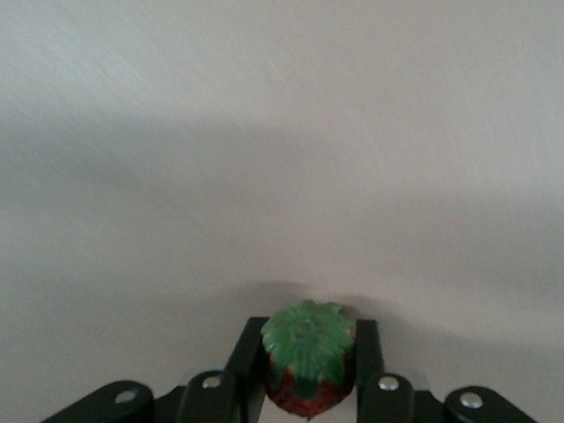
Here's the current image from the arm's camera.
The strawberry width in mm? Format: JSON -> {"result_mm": 24}
